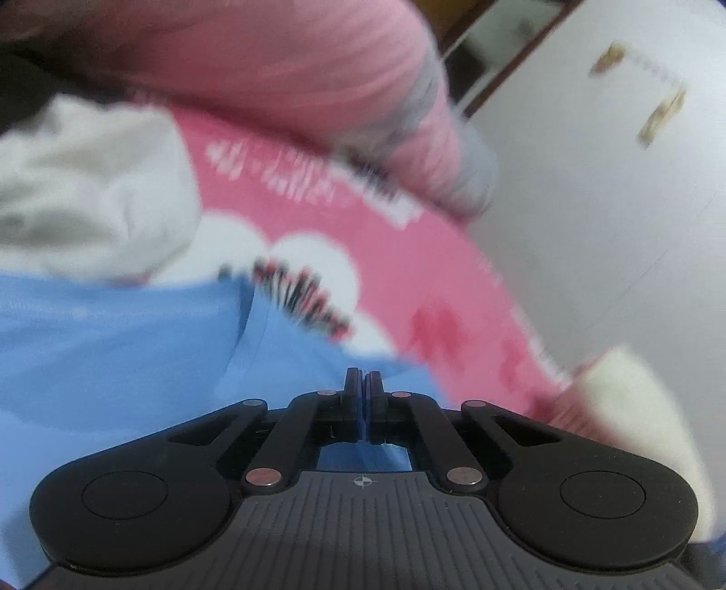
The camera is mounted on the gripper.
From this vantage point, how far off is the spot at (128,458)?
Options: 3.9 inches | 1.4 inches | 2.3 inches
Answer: 2.3 inches
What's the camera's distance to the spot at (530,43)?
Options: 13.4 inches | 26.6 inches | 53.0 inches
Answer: 53.0 inches
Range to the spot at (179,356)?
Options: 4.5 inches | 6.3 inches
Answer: 6.3 inches
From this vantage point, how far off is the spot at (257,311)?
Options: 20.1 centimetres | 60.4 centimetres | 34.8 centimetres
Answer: 20.1 centimetres
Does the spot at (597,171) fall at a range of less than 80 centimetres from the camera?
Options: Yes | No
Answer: No
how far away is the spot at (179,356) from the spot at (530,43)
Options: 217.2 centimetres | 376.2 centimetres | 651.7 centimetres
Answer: 217.2 centimetres
